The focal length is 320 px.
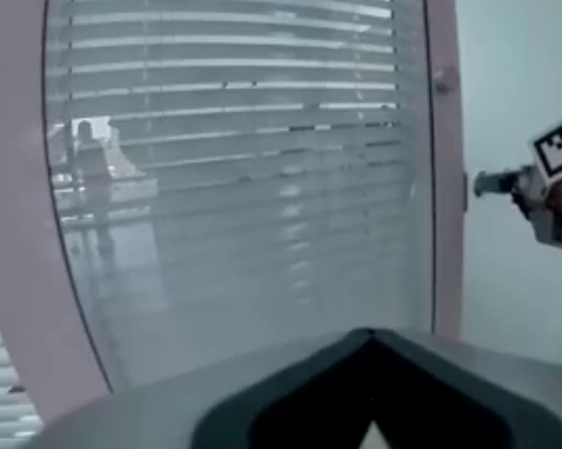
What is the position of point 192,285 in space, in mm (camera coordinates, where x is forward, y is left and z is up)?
(295, 81, -56)

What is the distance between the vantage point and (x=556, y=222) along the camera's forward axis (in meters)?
0.302

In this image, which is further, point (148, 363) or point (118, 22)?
point (148, 363)

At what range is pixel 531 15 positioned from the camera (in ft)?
1.156

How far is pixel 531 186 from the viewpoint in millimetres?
321

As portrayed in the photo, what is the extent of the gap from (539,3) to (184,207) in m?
0.649

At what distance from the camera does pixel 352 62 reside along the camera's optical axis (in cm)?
28.5

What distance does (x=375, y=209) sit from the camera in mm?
333

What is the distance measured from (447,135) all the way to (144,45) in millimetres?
322

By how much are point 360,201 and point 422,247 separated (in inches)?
4.11

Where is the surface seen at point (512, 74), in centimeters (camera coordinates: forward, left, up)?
(36.4, -34.7, 22.4)

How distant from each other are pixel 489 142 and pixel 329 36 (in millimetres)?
282

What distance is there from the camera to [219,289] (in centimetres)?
30.4

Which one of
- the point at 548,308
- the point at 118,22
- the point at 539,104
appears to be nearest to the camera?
the point at 118,22

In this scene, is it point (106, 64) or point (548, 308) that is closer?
point (106, 64)

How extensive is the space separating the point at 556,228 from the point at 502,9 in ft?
1.119

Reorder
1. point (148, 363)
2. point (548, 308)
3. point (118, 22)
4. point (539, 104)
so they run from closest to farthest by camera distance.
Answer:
point (118, 22), point (148, 363), point (539, 104), point (548, 308)

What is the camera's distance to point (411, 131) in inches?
12.65

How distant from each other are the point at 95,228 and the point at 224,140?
13.1 cm

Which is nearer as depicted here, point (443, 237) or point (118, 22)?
point (118, 22)

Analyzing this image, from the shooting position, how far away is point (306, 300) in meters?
0.334

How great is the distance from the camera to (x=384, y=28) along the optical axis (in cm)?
28.4

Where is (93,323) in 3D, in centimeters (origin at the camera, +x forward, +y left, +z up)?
(27.3, 16.6, -8.9)
